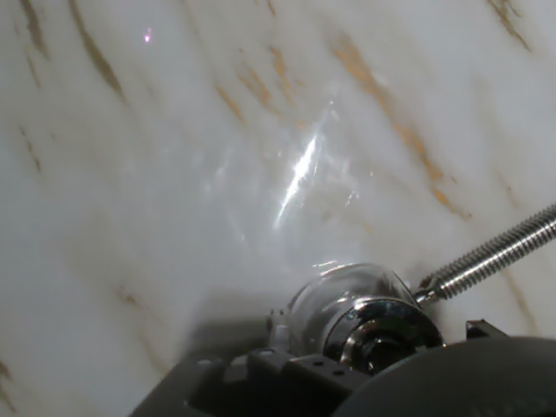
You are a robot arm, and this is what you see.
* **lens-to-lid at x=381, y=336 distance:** 20.2 cm.
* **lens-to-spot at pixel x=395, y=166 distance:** 30.6 cm.
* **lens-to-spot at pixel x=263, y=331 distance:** 29.8 cm.
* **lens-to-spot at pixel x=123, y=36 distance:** 30.7 cm.
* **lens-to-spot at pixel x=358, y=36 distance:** 31.1 cm.
